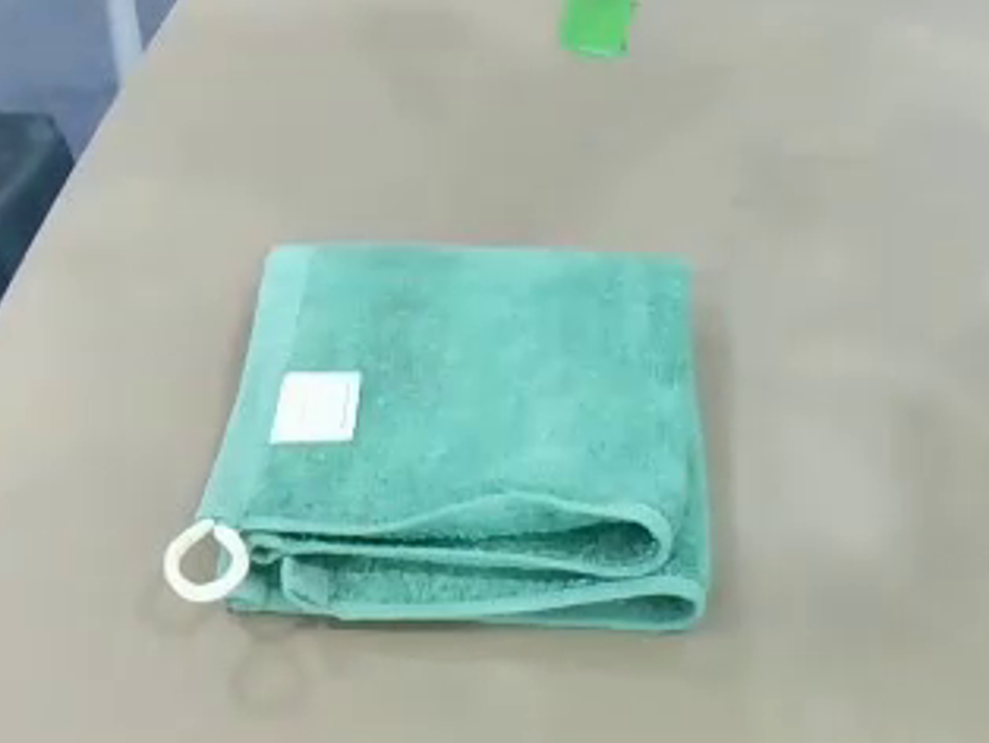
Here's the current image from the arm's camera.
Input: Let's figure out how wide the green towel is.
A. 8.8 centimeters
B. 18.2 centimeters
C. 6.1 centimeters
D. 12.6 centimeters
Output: B
